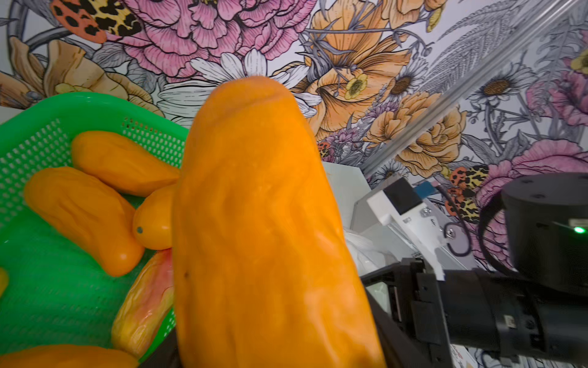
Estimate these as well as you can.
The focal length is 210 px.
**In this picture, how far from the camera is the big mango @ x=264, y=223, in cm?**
6.5 centimetres

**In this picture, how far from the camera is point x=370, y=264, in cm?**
54.8 centimetres

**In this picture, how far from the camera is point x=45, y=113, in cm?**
25.3 centimetres

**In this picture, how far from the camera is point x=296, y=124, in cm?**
8.2 centimetres

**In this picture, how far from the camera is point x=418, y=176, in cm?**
71.4 centimetres

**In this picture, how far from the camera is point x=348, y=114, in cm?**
57.4 centimetres

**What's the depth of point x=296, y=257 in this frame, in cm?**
6.3 centimetres

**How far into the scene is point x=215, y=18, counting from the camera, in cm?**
31.0 centimetres

